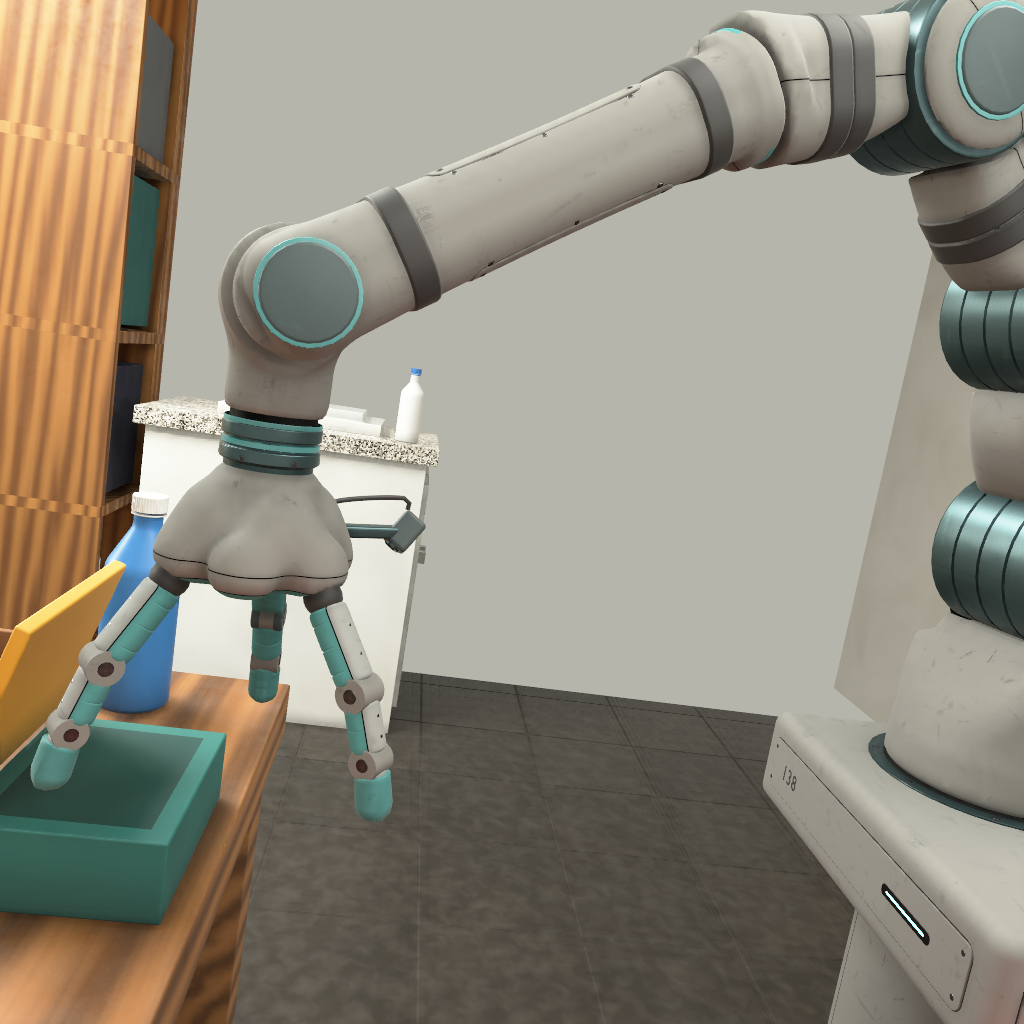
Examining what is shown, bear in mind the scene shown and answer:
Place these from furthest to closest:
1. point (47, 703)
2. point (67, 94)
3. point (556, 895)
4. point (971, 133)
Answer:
point (67, 94), point (556, 895), point (47, 703), point (971, 133)

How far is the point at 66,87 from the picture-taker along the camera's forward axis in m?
2.41

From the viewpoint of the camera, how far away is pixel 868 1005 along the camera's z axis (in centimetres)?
72.0

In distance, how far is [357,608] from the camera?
2722 mm

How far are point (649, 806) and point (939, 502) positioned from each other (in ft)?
5.62

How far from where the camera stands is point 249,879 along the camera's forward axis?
106.3 centimetres

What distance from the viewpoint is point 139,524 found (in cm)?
90.5

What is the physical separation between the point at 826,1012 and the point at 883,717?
1.97 m

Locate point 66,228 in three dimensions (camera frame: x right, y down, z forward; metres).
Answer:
(-1.206, -0.768, 2.466)

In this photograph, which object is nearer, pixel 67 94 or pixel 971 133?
pixel 971 133

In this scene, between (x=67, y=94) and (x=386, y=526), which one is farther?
(x=67, y=94)

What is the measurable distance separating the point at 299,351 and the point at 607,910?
189.8cm

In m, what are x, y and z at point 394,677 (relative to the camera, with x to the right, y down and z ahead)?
(-0.357, 0.503, 2.770)

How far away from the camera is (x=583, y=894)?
210.2 centimetres

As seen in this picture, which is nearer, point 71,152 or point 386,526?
point 386,526

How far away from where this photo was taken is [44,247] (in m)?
2.47

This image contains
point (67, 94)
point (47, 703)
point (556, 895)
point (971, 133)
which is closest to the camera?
point (971, 133)

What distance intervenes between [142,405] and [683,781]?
194.5 cm

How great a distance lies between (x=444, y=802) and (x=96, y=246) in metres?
1.77

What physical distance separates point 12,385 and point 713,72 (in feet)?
8.28

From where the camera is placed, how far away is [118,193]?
2.46m

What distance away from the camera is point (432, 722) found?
2.94m

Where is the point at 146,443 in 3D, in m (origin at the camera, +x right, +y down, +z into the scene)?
(-1.037, -0.194, 2.583)
